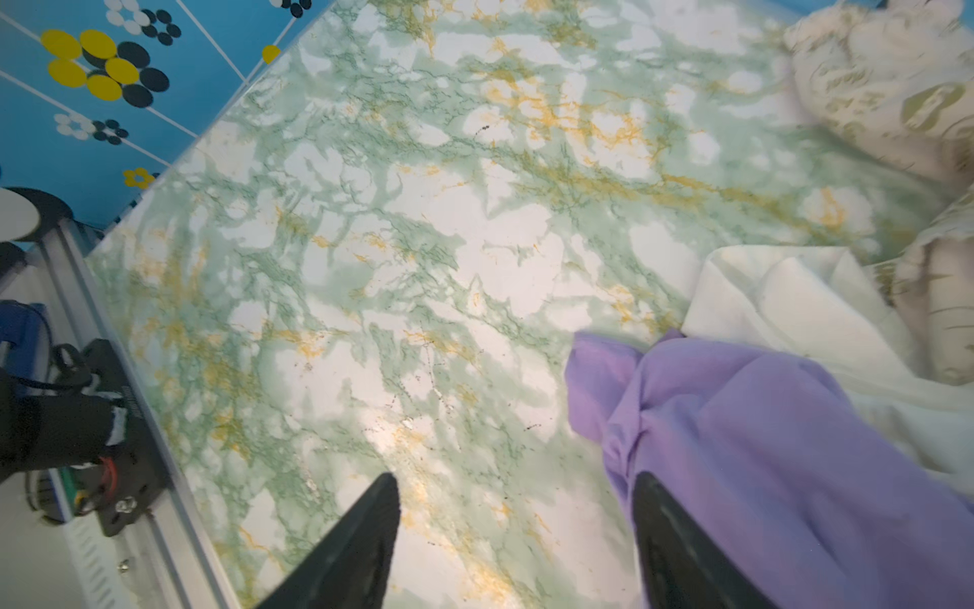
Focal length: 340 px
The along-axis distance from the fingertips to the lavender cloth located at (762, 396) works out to 65 mm.
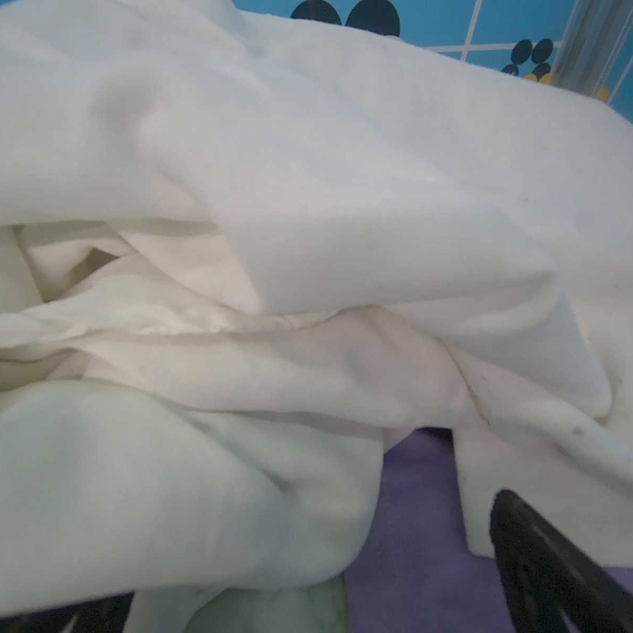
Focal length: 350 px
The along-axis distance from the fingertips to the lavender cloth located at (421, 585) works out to 7 mm.
